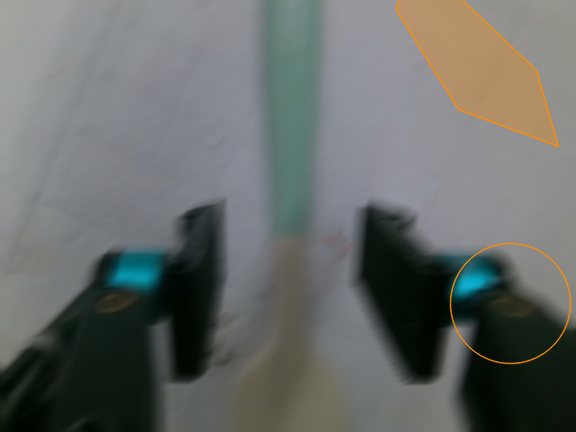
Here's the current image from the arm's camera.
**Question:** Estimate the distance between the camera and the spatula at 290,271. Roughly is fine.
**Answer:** 5 in

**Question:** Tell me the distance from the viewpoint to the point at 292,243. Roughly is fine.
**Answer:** 5 in

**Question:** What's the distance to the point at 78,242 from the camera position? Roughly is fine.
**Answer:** 5 in

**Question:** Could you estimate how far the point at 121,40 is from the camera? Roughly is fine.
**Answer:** 5 in

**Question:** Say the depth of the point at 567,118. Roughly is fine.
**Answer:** 6 in

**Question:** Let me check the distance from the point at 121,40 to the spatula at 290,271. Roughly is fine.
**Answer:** 4 in

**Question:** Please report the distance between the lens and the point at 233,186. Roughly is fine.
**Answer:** 5 in

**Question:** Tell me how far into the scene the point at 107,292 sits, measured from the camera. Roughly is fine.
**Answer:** 3 in

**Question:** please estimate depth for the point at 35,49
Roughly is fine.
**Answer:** 5 in

